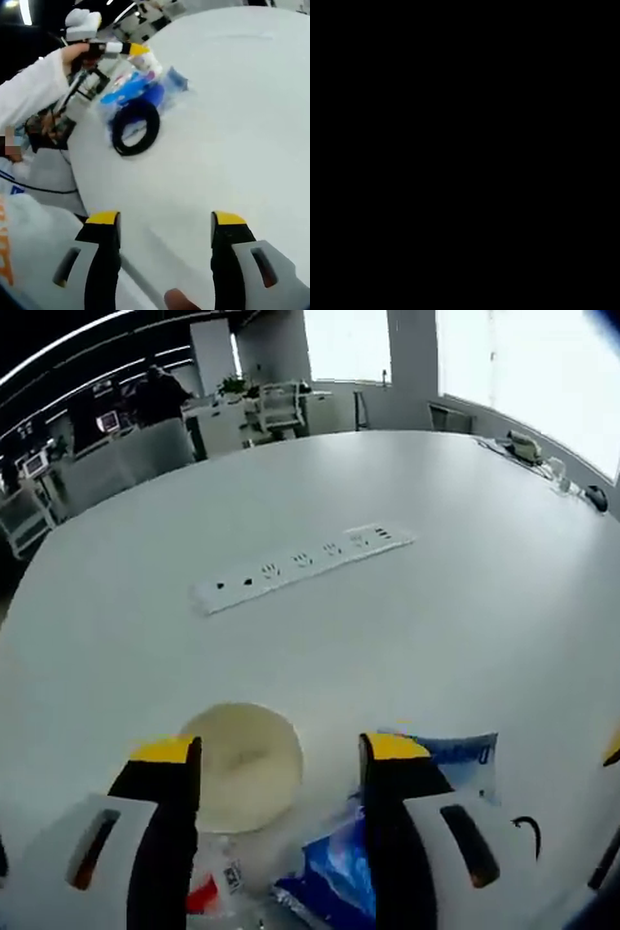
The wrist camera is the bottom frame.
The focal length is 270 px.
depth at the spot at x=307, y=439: 71 centimetres
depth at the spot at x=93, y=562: 36 centimetres
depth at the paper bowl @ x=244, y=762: 12 centimetres
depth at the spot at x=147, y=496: 52 centimetres
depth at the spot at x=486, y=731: 19 centimetres
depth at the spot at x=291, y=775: 11 centimetres
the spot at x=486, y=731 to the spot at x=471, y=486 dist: 56 centimetres
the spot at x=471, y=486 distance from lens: 50 centimetres
